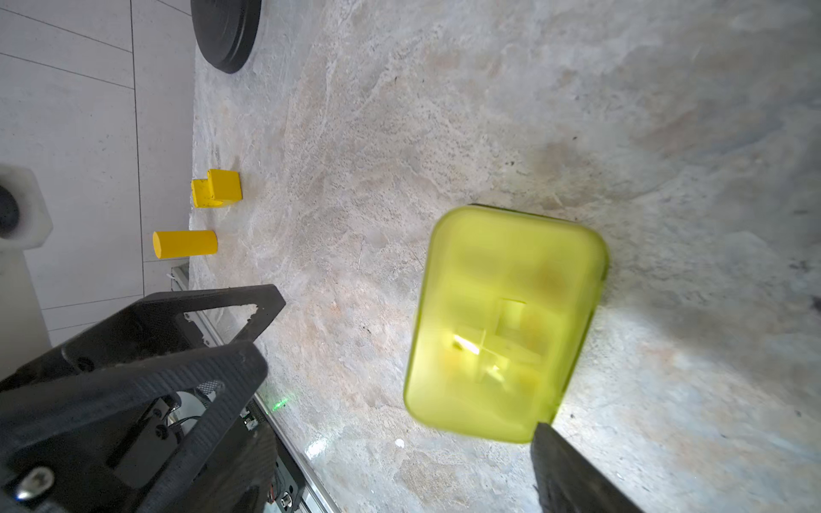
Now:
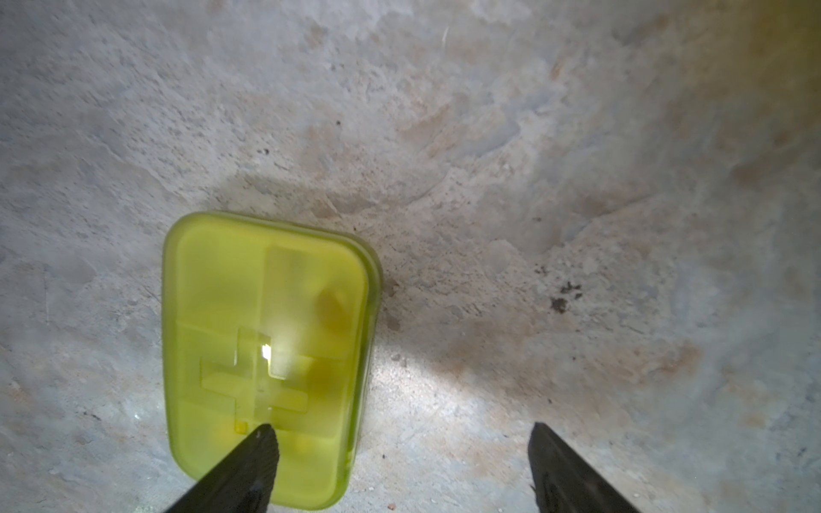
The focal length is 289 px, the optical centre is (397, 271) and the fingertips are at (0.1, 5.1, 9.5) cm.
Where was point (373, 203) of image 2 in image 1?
[597, 198]
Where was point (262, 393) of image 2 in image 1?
[488, 338]
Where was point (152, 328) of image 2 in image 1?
[411, 279]
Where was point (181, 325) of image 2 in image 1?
[442, 281]
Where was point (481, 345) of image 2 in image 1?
[701, 334]
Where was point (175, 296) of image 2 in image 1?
[441, 260]
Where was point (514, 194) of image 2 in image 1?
[767, 187]
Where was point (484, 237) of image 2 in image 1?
[720, 229]
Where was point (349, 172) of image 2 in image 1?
[578, 174]
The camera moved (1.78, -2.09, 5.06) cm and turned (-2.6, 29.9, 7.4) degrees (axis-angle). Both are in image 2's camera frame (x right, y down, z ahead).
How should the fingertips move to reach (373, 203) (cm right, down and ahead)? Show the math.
Same point in image 1: (597, 198)
Lens distortion: small
Corrected for the turn = (597, 198) rotated by (2.6, -29.9, -7.4) degrees = (413, 185)
Disparity in x = 413 - 373 = 40 px
Pixels from centre = 413 - 397 = 16 px
Depth = (focal length * move right - pixels from centre * move ahead) / disparity = (289 * 1.78 - 16 * 5.06) / 40 = (514.42 - 80.96) / 40 = 433.46 / 40 = 10.8 cm
Right of the camera = (x - centre x) * depth / focal length = (373 - 397) * 10.8 / 289 = -0.9 cm
Down from the camera = (y - centre y) * depth / focal length = (203 - 271) * 10.8 / 289 = -2.5 cm
Offset = (right, down, depth) - fingertips = (-0.9, -2.5, 10.8) - (0.1, 5.1, 9.5) = (-1.0, -7.6, 1.3) cm
Would closing now pinch that exact spot? no
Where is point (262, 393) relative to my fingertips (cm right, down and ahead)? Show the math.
Same point in image 1: (488, 338)
Lens distortion: small
Corrected for the turn = (488, 338) rotated by (2.6, -29.9, -7.4) degrees = (340, 320)
Disparity in x = 340 - 262 = 78 px
Pixels from centre = 340 - 397 = -57 px
Depth = (focal length * move right - pixels from centre * move ahead) / disparity = (289 * 1.78 - (-57) * 5.06) / 78 = (514.42 - (-288.42)) / 78 = 802.84 / 78 = 10.3 cm
Right of the camera ~ -4.8 cm
Down from the camera ~ 4.0 cm
Offset = (right, down, depth) - fingertips = (-4.8, 4.0, 10.3) - (0.1, 5.1, 9.5) = (-4.9, -1.1, 0.8) cm
Would closing now pinch that exact spot? maybe
